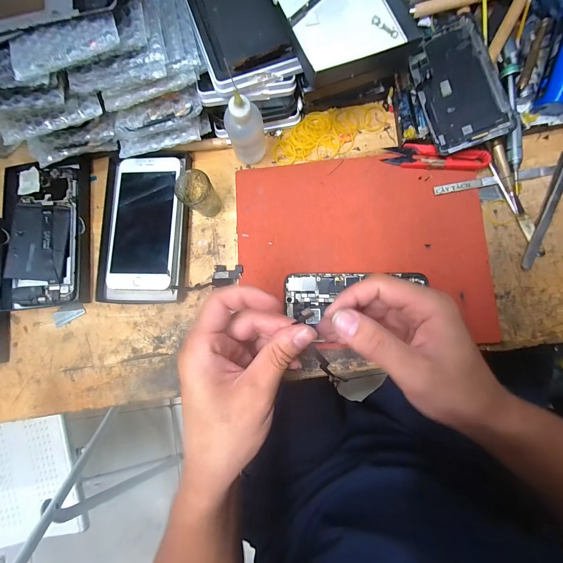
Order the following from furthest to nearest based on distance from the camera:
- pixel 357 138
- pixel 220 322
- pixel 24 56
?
1. pixel 357 138
2. pixel 24 56
3. pixel 220 322

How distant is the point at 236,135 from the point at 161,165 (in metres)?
0.112

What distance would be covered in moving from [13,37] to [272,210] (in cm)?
24.4

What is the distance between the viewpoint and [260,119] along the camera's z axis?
266 millimetres

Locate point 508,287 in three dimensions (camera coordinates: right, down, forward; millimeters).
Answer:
(225, 6, 273)

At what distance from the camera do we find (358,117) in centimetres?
30.9

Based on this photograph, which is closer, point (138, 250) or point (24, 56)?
point (24, 56)

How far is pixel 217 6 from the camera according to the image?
0.875 feet

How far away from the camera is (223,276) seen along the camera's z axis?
30.1 cm

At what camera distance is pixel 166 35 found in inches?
9.53

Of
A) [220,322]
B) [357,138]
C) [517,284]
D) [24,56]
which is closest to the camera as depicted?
[220,322]

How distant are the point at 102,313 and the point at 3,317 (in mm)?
114

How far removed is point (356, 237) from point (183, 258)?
192mm

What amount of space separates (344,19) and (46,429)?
873 mm

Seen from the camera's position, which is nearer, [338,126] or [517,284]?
[517,284]

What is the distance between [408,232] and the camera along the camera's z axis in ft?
0.939

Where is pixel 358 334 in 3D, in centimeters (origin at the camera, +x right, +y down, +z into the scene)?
(5.1, 3.5, 18.1)

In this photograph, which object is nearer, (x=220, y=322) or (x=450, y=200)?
(x=220, y=322)

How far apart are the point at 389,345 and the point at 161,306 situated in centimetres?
24.6

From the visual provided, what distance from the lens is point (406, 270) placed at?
0.281m

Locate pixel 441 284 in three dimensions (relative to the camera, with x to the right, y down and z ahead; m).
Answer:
(0.159, 0.003, 0.274)

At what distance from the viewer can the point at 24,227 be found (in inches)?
12.32

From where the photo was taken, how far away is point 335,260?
0.293m
